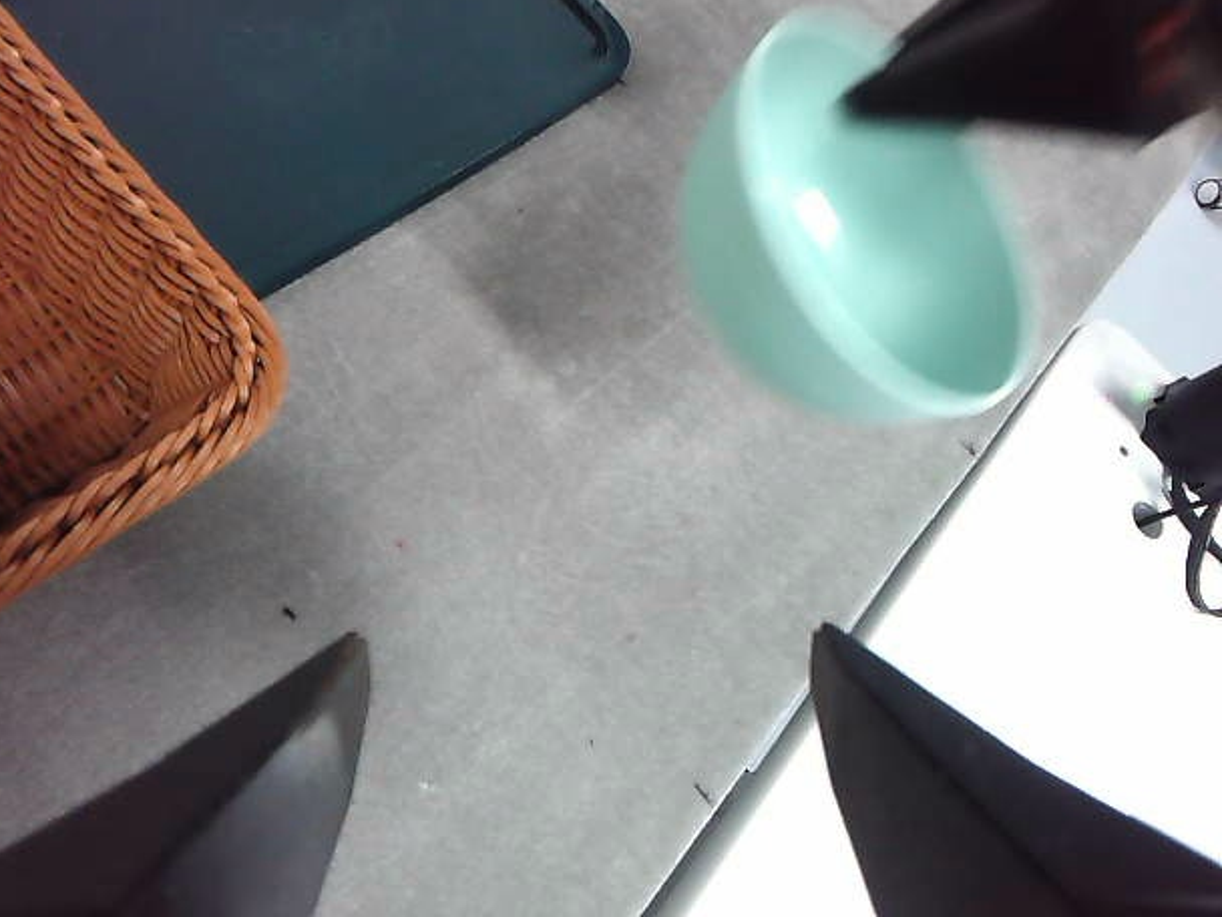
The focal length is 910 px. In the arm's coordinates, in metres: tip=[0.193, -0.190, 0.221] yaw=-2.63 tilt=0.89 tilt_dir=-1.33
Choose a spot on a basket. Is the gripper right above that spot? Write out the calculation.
Basket: at (121, 354)
Spot straight below the gripper: (407, 811)
Offset right in the image ≈ -0.107 m
Offset up in the image ≈ 0.132 m
Image right, in the arm's axes = (cos(yaw), sin(yaw)) = (cos(-2.63), sin(-2.63)) = (-0.872, -0.490)
Image up, in the arm's axes = (-sin(yaw), cos(yaw)) = (0.490, -0.872)
Move = offset right × image right + offset up × image up = -0.107 × (-0.872, -0.490) + 0.132 × (0.490, -0.872) = (0.158, -0.063) m
New position = tip + move = (0.193, -0.190) + (0.158, -0.063) = (0.351, -0.253) m
Length of the move = √(0.158² + (-0.063)²) = 0.170 m
Lined up (within 0.02 m)? 0.170 ≥ 0.02, so no
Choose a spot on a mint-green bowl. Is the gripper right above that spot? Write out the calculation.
Mint-green bowl: at (849, 252)
Spot straight below the gripper: (407, 811)
Offset right in the image ≈ 0.126 m
Offset up in the image ≈ 0.175 m
Image right, in the arm's axes = (cos(yaw), sin(yaw)) = (cos(-2.63), sin(-2.63)) = (-0.872, -0.490)
Image up, in the arm's axes = (-sin(yaw), cos(yaw)) = (0.490, -0.872)
Move = offset right × image right + offset up × image up = 0.126 × (-0.872, -0.490) + 0.175 × (0.490, -0.872) = (-0.024, -0.214) m
New position = tip + move = (0.193, -0.190) + (-0.024, -0.214) = (0.169, -0.404) m
Length of the move = √((-0.024)² + (-0.214)²) = 0.215 m
Lined up (within 0.02 m)? 0.215 ≥ 0.02, so no
